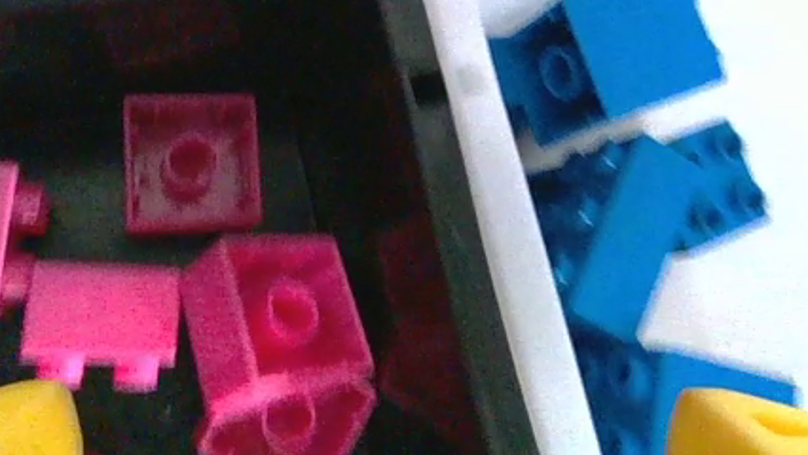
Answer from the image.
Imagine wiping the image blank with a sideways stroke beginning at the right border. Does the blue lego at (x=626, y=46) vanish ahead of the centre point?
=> yes
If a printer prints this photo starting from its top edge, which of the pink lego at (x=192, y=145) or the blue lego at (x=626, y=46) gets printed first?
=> the blue lego
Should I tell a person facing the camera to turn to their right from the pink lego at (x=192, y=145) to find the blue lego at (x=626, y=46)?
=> no
